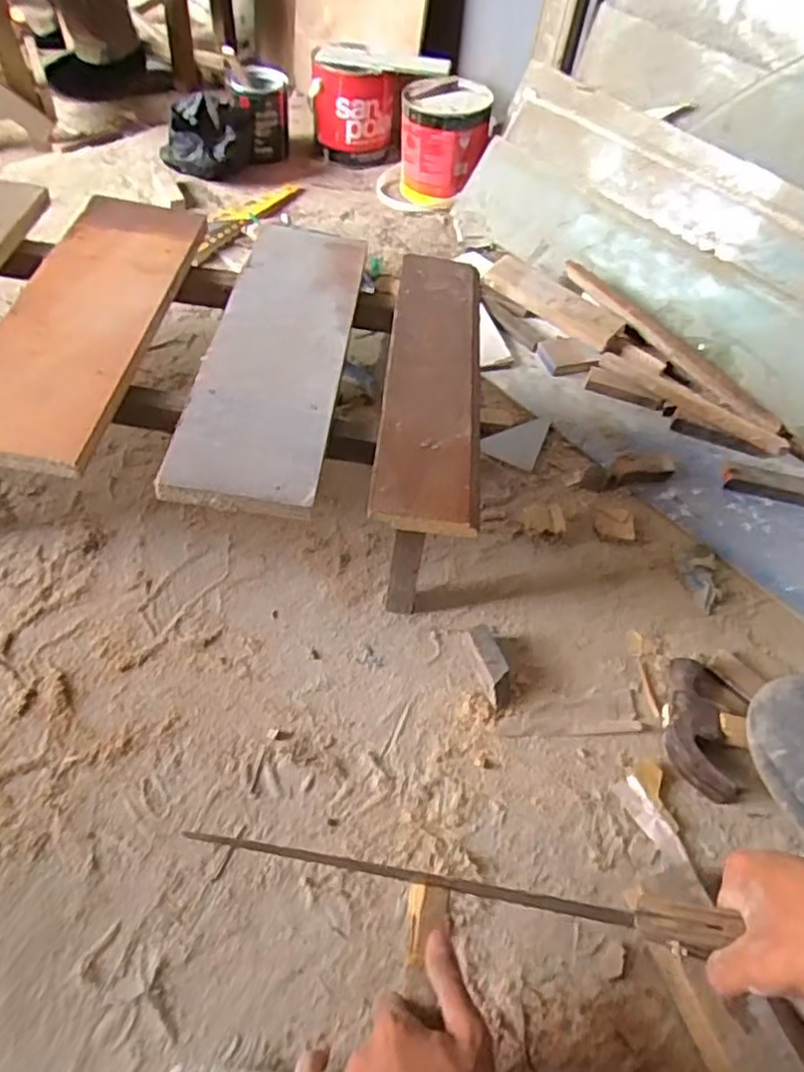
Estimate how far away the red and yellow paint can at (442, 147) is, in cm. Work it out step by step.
Opposite edges: (446, 77), (445, 200)
Actual size ≈ 21.8 cm
Size in pixels = √((446 − 445)² + (200 − 77)²) = 123 px
Focal length ≈ 660 px
Depth = focal length × actual size ÷ size in pixels = 660 × 21.8 ÷ 123 = 117.0 cm
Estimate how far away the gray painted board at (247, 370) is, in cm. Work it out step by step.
Opposite edges: (293, 227), (230, 510)
Actual size ≈ 24.9 cm
Size in pixels = √((293 − 230)² + (510 − 227)²) = 290 px
Depth = focal length × actual size ÷ size in pixels = 660 × 24.9 ÷ 290 = 56.7 cm
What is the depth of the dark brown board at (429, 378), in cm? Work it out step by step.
Opposite edges: (454, 261), (421, 532)
Actual size ≈ 24.2 cm
Size in pixels = √((454 − 421)² + (532 − 261)²) = 273 px
Depth = focal length × actual size ÷ size in pixels = 660 × 24.2 ÷ 273 = 58.5 cm
